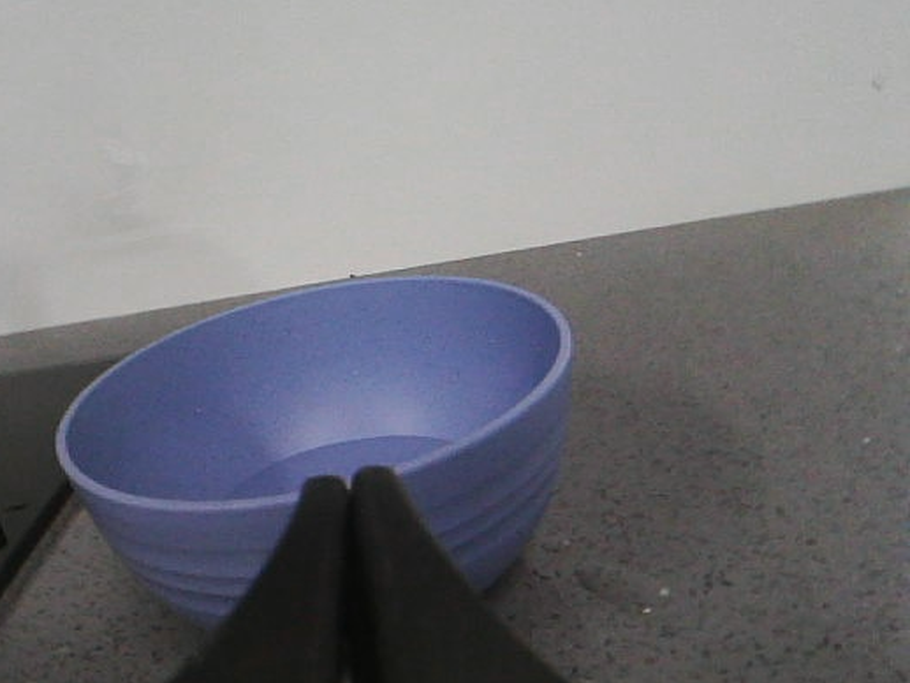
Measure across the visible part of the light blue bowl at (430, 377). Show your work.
True size ≈ 12.3 cm
Opposite edges: (73, 480), (565, 413)
Apparent size = √((565 - 73)² + (480 - 413)²) = 497 px
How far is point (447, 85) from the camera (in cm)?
55.2
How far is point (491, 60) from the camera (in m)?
0.545
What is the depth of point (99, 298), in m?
0.612
